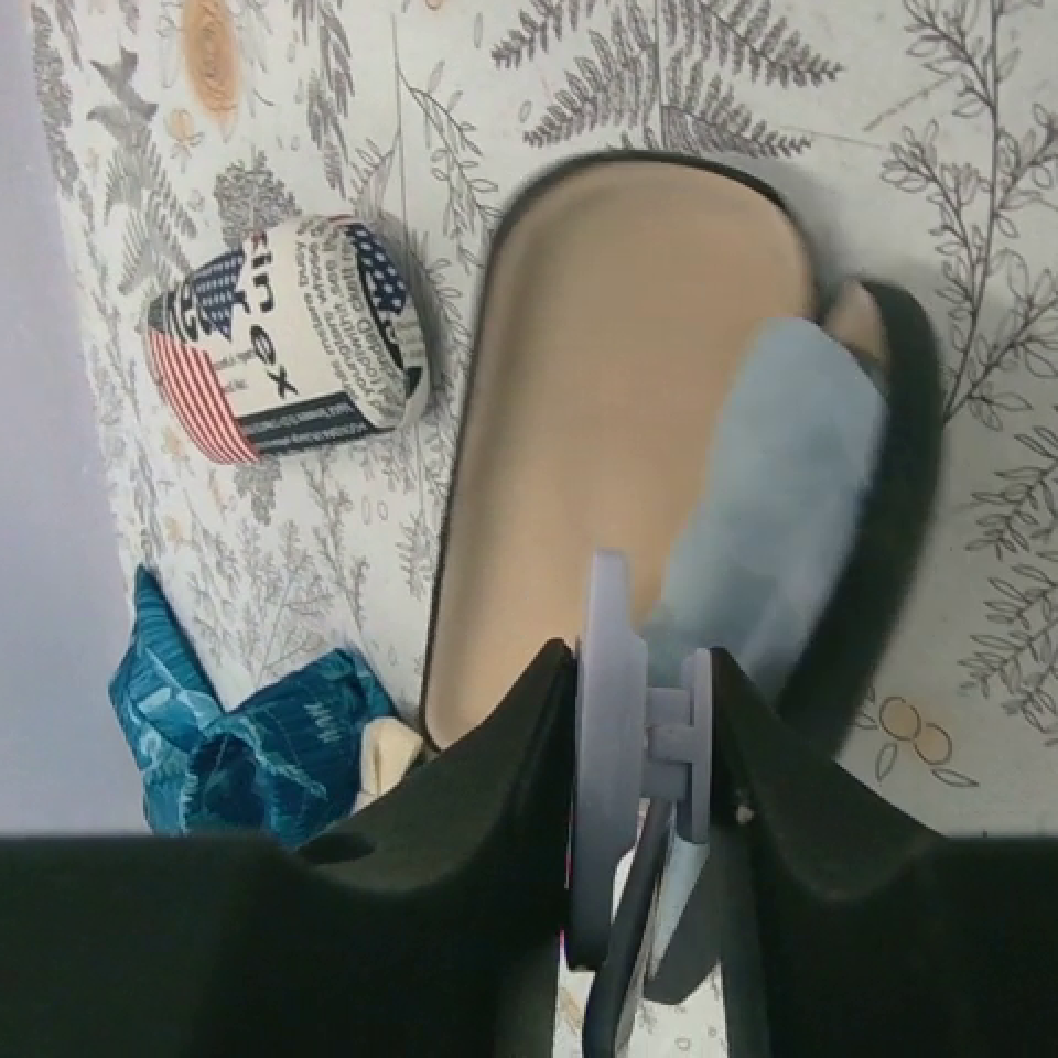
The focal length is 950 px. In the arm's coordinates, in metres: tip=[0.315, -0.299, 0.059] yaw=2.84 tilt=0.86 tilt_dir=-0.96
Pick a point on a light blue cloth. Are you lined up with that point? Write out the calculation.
Light blue cloth: pixel (765, 541)
Where the gripper would land if it went straight down: (837, 555)
Offset right in the image ≈ 0.009 m (measured parallel to the ground, though from here the point appears left of the landing spot)
Offset up in the image ≈ 0.016 m
Image right, in the arm's axes = (cos(yaw), sin(yaw)) = (cos(2.84), sin(2.84)) = (-0.955, 0.297)
Image up, in the arm's axes = (-sin(yaw), cos(yaw)) = (-0.297, -0.955)
Move = offset right * image right + offset up * image up = 0.009 * (-0.955, 0.297) + 0.016 * (-0.297, -0.955) = (-0.013, -0.013) m
New position = tip + move = (0.315, -0.299) + (-0.013, -0.013) = (0.302, -0.312) m
Length of the move = sqrt((-0.013)^2 + (-0.013)^2) = 0.018 m
Lined up (within 0.02 m)? 0.018 < 0.02, so yes
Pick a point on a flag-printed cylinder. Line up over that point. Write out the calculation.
Flag-printed cylinder: pixel (285, 340)
Where the gripper would land if it went straight down: (837, 555)
Offset right in the image ≈ -0.149 m
Offset up in the image ≈ 0.028 m
Image right, in the arm's axes = (cos(yaw), sin(yaw)) = (cos(2.84), sin(2.84)) = (-0.955, 0.297)
Image up, in the arm's axes = (-sin(yaw), cos(yaw)) = (-0.297, -0.955)
Move = offset right * image right + offset up * image up = -0.149 * (-0.955, 0.297) + 0.028 * (-0.297, -0.955) = (0.134, -0.071) m
New position = tip + move = (0.315, -0.299) + (0.134, -0.071) = (0.449, -0.370) m
Length of the move = sqrt(0.134^2 + (-0.071)^2) = 0.152 m
Lined up before moving (within 0.02 m)? 0.152 >= 0.02, so no
